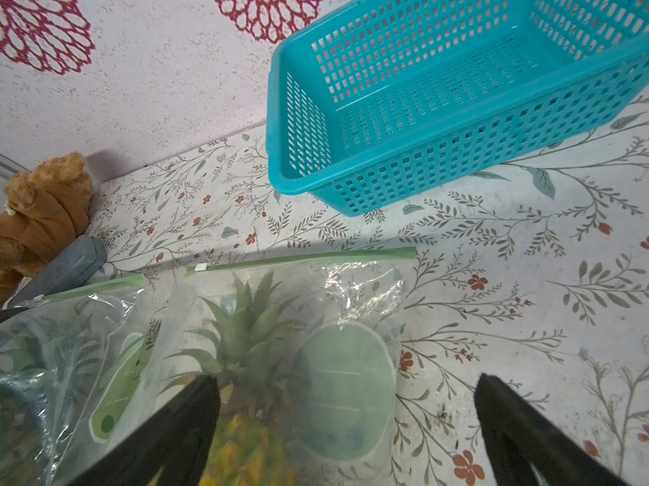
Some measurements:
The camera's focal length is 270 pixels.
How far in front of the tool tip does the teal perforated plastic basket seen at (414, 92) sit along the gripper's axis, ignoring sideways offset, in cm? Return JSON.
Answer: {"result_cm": 36.8}
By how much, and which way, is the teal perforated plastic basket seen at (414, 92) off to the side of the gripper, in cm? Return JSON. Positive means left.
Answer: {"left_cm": -9.0}
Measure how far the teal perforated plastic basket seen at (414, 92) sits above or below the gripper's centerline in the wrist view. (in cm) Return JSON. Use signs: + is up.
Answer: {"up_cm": 8.9}
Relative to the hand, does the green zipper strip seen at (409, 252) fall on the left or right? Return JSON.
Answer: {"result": "right"}
